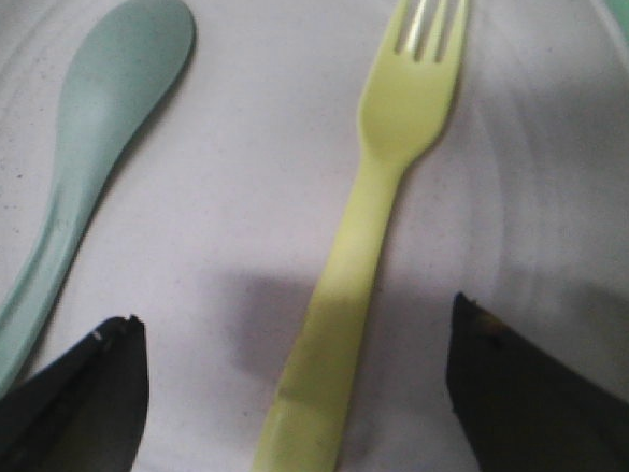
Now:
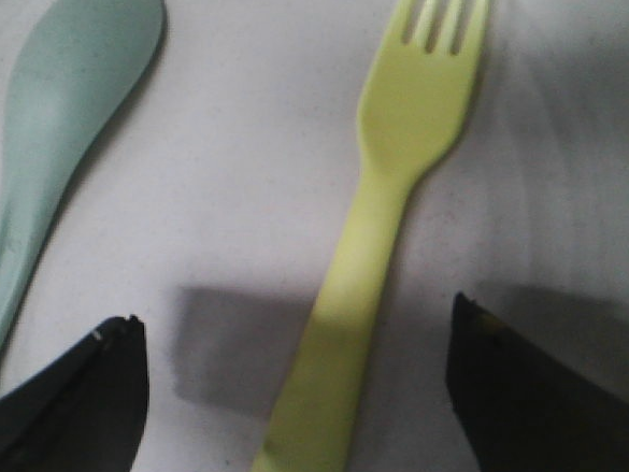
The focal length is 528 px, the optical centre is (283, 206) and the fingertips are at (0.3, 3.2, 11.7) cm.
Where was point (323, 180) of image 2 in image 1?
[328, 168]
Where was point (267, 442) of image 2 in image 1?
[281, 389]
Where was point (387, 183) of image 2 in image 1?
[382, 170]
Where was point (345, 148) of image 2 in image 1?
[347, 141]
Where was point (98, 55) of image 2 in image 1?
[139, 62]
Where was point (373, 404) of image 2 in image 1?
[370, 361]
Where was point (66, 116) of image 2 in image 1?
[110, 114]
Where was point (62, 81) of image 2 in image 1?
[109, 83]
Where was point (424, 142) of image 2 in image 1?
[413, 135]
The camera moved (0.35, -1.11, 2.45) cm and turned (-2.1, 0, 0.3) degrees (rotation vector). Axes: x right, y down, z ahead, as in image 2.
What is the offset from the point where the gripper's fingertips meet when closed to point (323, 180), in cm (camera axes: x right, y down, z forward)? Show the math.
Same point in image 1: (328, 168)
Lens distortion: small
Corrected for the turn = (328, 168) rotated by (2.1, 0, -0.3) degrees = (328, 148)
Shift in y = 148 − 180 = -32 px
Pixels from centre = 148 − 206 = -58 px
Depth = (focal length × move down − pixels from centre × move ahead) / shift = (528 × (-1.11) − (-58) × 2.45) / (-32) = (-586.08 − (-142.1)) / (-32) = -443.98 / (-32) = 13.9 cm
Right of the camera = (x − centre x) × depth / focal length = (323 − 283) × 13.9 / 528 = 1.1 cm
Down from the camera = (y − centre y) × depth / focal length = (180 − 206) × 13.9 / 528 = -0.7 cm
From the fingertips = (right, down, depth) − fingertips = (1.1, -0.7, 13.9) − (0.3, 3.2, 11.7) = (0.8, -3.9, 2.2) cm
If I closed now, would that point be between the fingertips? no
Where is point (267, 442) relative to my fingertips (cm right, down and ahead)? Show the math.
Same point in image 1: (281, 389)
Lens distortion: small
Corrected for the turn = (281, 389) rotated by (2.1, 0, -0.3) degrees = (282, 368)
Shift in y = 368 − 442 = -74 px
Pixels from centre = 368 − 206 = 162 px
Depth = (focal length × move down − pixels from centre × move ahead) / shift = (528 × (-1.11) − 162 × 2.45) / (-74) = (-586.08 − 396.9) / (-74) = -982.98 / (-74) = 13.3 cm
Right of the camera = (x − centre x) × depth / focal length = (267 − 283) × 13.3 / 528 = -0.4 cm
Down from the camera = (y − centre y) × depth / focal length = (442 − 206) × 13.3 / 528 = 5.9 cm
From the fingertips = (right, down, depth) − fingertips = (-0.4, 5.9, 13.3) − (0.3, 3.2, 11.7) = (-0.7, 2.7, 1.6) cm
If I closed now, would that point be between the fingertips? no
